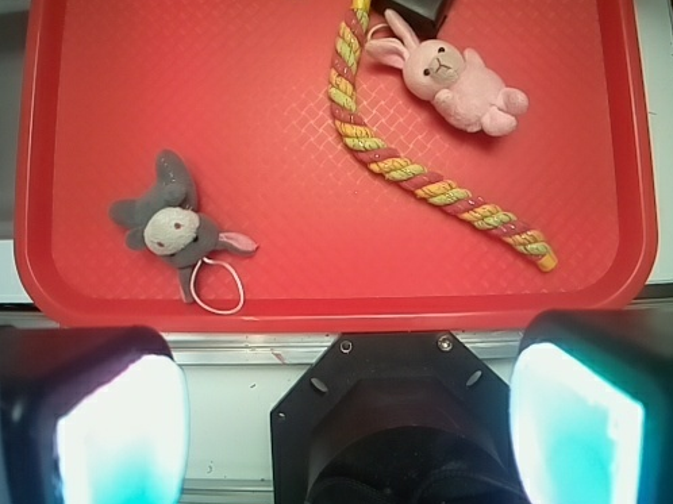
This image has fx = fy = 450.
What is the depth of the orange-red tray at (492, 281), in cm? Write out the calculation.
Real size ≈ 42.1 cm
Opposite edges: (23, 113), (642, 99)
Size in pixels = √((642 − 23)² + (113 − 99)²) = 619 px
Depth = focal length × real size ÷ size in pixels = 450 × 42.1 ÷ 619 = 30.6 cm
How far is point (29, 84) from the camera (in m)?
0.30
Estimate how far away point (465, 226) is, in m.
0.29
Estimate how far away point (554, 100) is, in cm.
30.0
